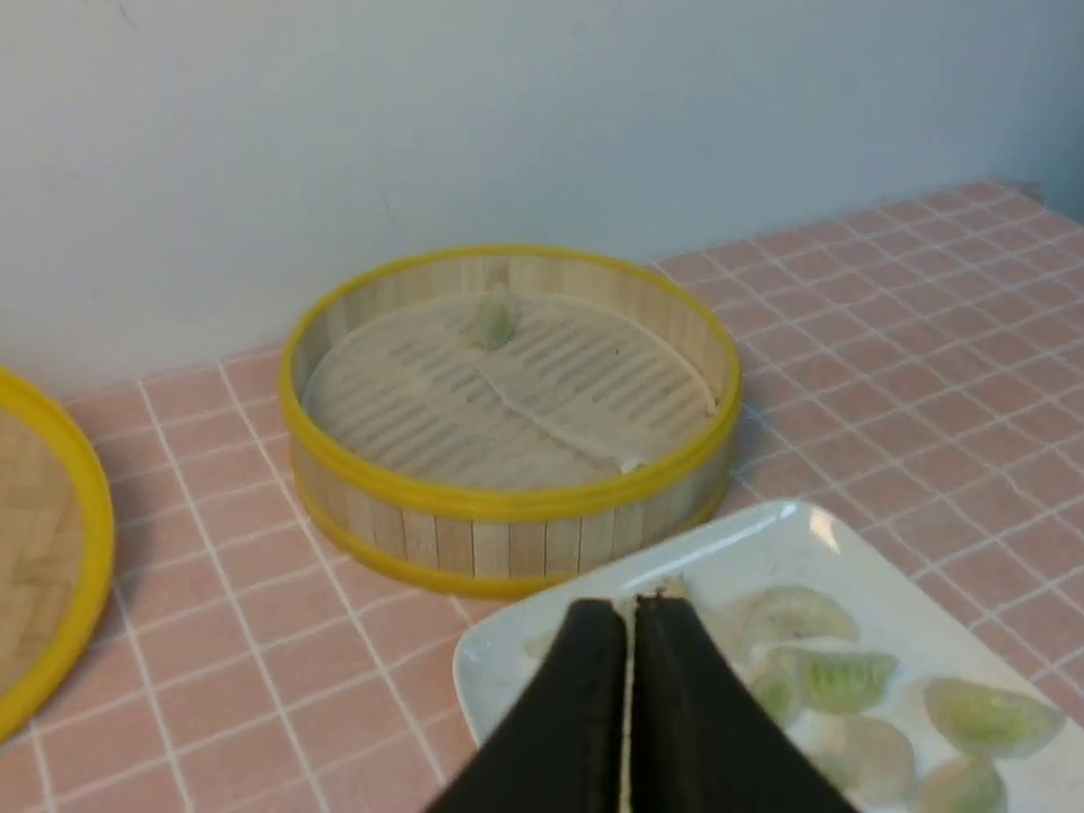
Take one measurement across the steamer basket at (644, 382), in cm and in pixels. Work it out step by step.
Actual size ≈ 23.2 cm
Opposite edges: (287, 422), (733, 422)
Size in the image = 733 − 287 = 446 px
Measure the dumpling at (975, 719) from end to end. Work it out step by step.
Actual size ≈ 5.7 cm
Opposite edges: (927, 708), (1054, 737)
Size in the image = √((1054 − 927)² + (737 − 708)²) = 130 px
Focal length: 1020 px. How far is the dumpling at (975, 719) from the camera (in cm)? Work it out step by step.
Depth = focal length × actual size ÷ size in the image = 1020 × 5.7 ÷ 130 = 44.7 cm
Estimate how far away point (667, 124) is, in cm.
76.0
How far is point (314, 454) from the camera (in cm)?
50.3
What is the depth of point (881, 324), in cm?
79.1
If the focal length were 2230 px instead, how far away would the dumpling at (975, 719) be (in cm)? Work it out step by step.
Depth = focal length × actual size ÷ size in the image = 2230 × 5.7 ÷ 130 = 97.8 cm
